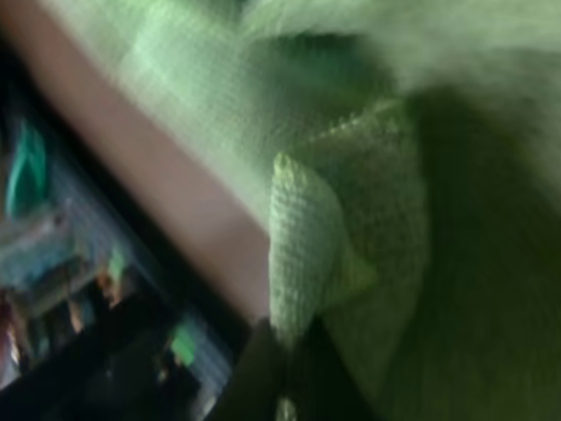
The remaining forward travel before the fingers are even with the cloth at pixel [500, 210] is 0.031m.
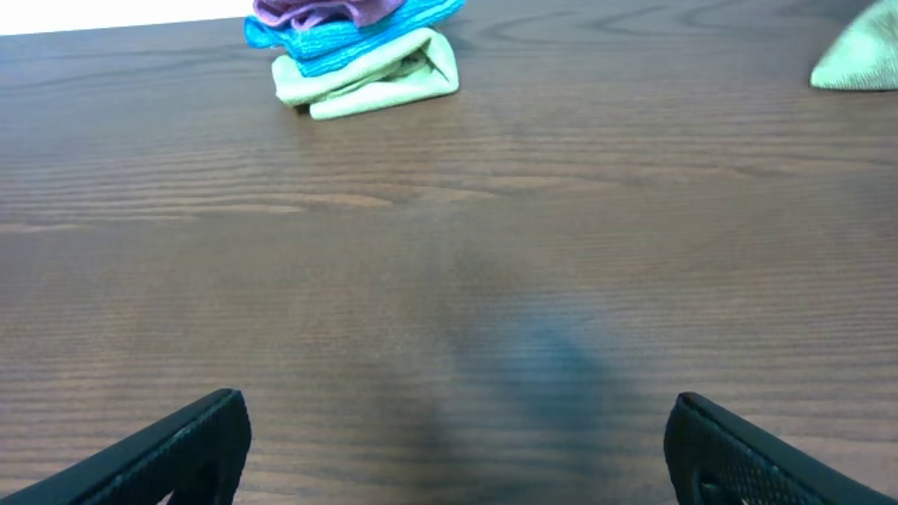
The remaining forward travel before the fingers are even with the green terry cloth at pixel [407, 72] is 0.349m.
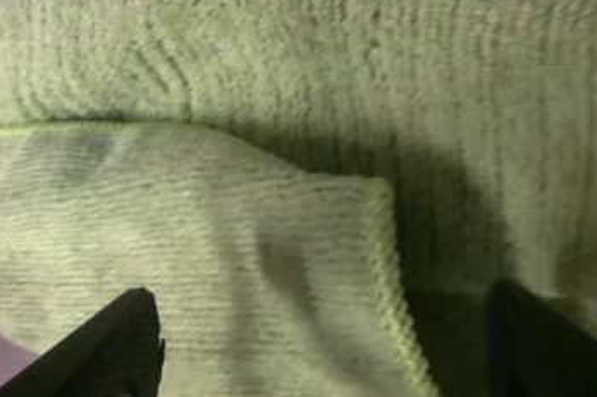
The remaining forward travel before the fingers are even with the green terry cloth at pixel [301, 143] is 0.045m.
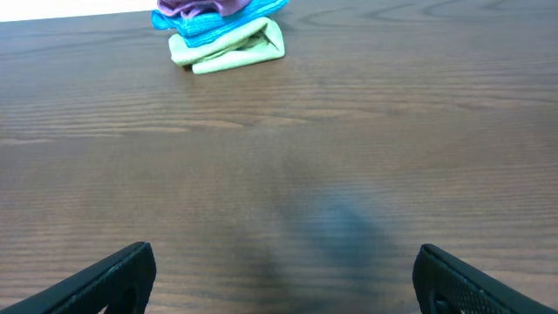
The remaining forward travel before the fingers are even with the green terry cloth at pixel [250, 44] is 0.349m.
